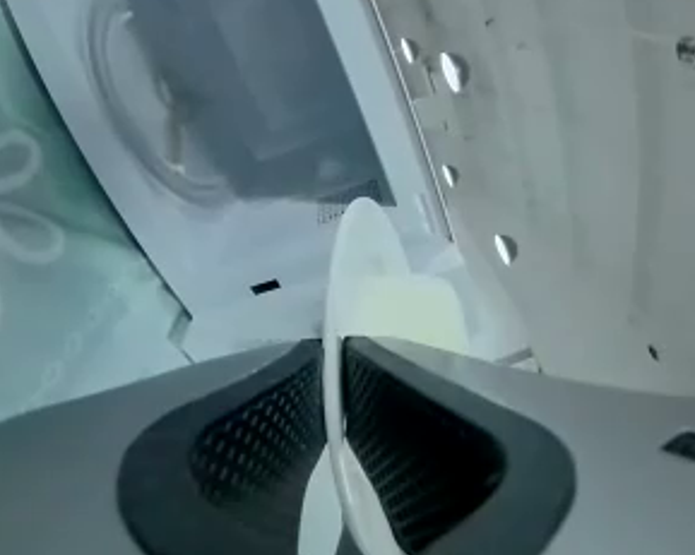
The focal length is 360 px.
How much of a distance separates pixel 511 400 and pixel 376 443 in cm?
4.7

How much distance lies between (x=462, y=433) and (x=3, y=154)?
27.6cm

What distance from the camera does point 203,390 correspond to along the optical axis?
0.268ft

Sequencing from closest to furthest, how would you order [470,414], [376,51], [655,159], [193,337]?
[470,414] < [376,51] < [193,337] < [655,159]

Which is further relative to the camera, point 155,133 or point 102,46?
point 155,133

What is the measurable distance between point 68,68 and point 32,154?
68mm

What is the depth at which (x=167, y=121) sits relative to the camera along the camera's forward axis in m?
0.256

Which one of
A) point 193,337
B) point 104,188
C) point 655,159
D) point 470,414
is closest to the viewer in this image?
point 470,414

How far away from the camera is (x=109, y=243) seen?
25.3 cm

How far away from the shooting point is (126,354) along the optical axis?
247 mm

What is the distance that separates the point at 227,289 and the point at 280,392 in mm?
226

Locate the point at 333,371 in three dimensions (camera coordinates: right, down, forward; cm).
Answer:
(-0.4, 2.9, 11.6)

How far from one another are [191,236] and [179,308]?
0.228 feet

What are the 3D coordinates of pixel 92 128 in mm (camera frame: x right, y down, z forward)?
(-188, -99, 214)

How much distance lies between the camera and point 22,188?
7.14 inches

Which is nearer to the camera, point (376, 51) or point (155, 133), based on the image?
point (376, 51)

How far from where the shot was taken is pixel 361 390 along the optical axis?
11.2 cm

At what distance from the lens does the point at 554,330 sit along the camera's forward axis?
18.139 ft

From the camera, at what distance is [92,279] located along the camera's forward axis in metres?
0.231

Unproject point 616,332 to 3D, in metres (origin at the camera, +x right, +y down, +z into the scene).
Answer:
(3.714, 0.960, 4.649)

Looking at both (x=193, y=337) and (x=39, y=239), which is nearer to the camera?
(x=39, y=239)

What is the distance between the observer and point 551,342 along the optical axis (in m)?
5.538

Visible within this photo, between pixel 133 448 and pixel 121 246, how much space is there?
0.830 ft
